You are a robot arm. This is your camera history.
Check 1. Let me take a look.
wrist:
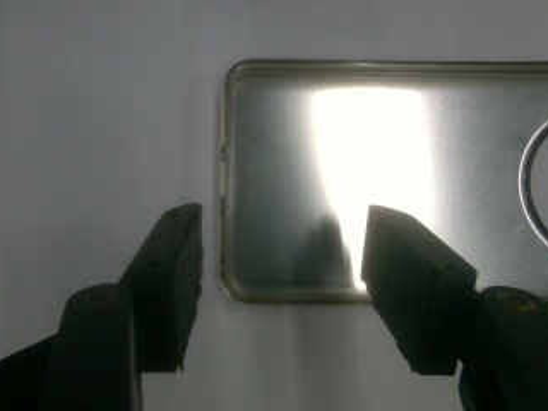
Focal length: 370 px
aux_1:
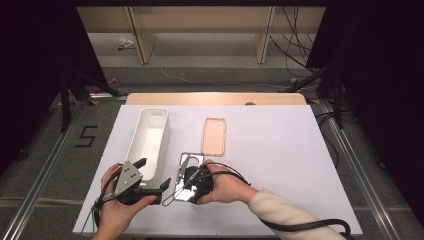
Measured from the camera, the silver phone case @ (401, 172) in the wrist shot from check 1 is one hundred thirty-two millimetres away.
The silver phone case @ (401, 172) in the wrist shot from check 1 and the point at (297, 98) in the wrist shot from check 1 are forty-four millimetres apart.
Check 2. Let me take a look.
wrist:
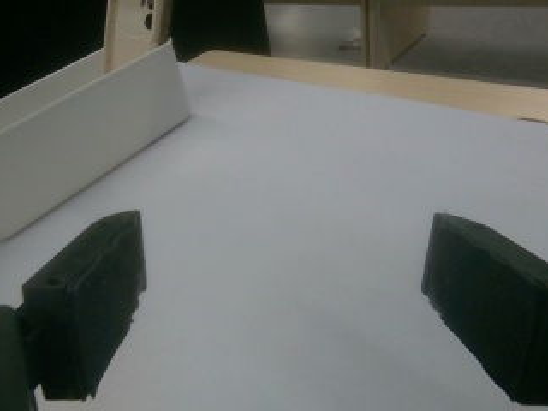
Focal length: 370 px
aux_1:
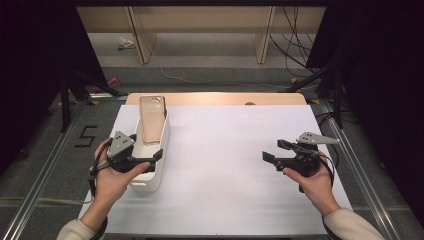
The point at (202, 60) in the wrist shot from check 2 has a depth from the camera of six hundred seventy-one millimetres.
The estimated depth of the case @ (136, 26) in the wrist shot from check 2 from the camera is four hundred nineteen millimetres.
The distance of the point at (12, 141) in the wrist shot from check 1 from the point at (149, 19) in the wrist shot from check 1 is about sixty-five millimetres.
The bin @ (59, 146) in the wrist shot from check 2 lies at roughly three hundred forty-seven millimetres from the camera.
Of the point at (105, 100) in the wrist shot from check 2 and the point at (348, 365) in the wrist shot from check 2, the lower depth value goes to the point at (348, 365) in the wrist shot from check 2.
